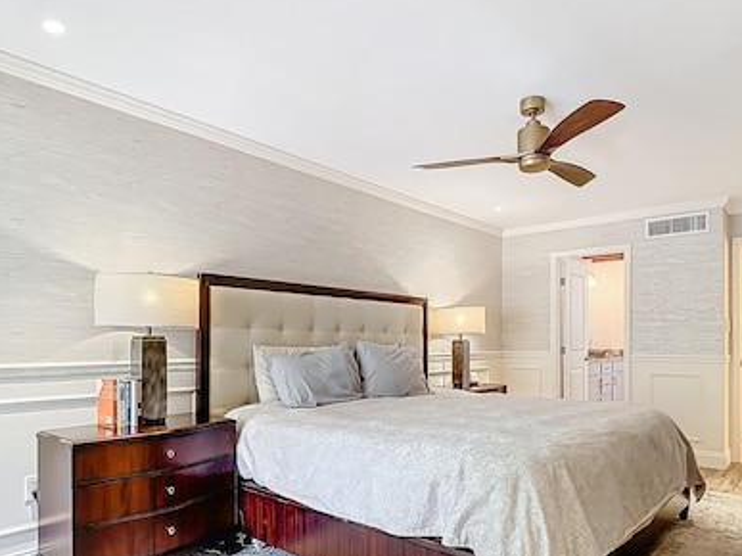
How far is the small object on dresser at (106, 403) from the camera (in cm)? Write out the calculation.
Opposite edges: (106, 377), (106, 429)
Real size ~ 25.8 cm
Size in the image = 429 - 377 = 52 px
Focal length ~ 530 px
Depth = focal length * real size / size in the image = 530 * 25.8 / 52 = 263.0 cm
